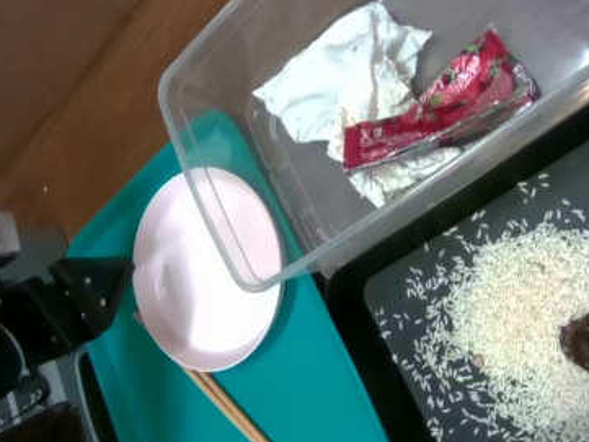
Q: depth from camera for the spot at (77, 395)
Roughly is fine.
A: Approximately 0.57 meters
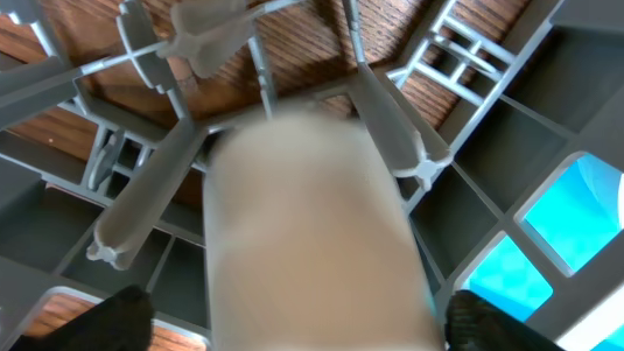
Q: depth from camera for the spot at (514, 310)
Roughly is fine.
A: Approximately 0.22 meters
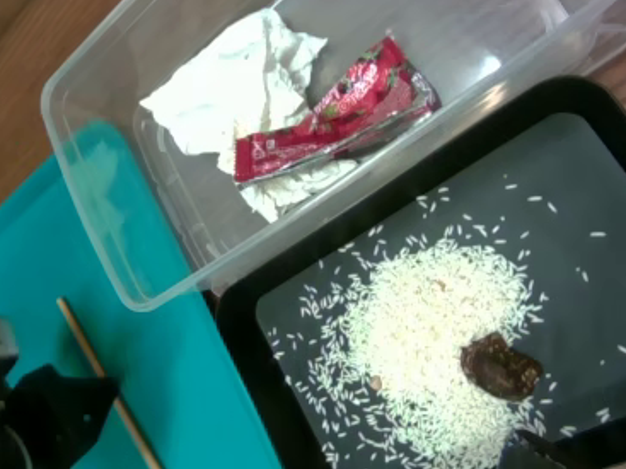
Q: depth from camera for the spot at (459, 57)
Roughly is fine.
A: Approximately 0.36 meters
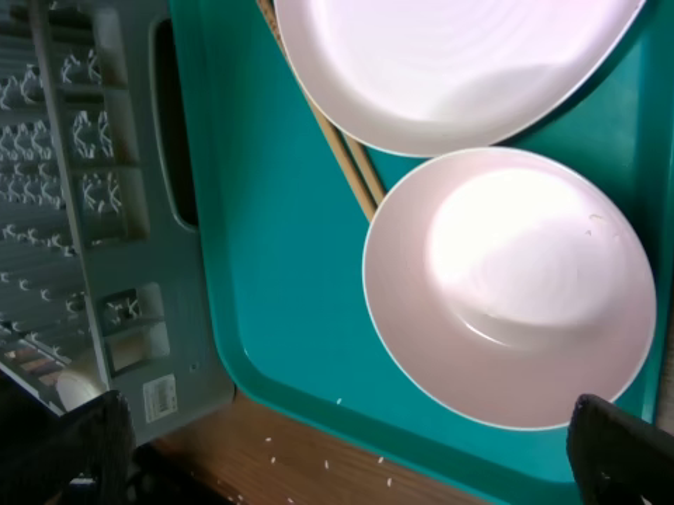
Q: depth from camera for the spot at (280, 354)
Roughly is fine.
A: Approximately 0.35 meters
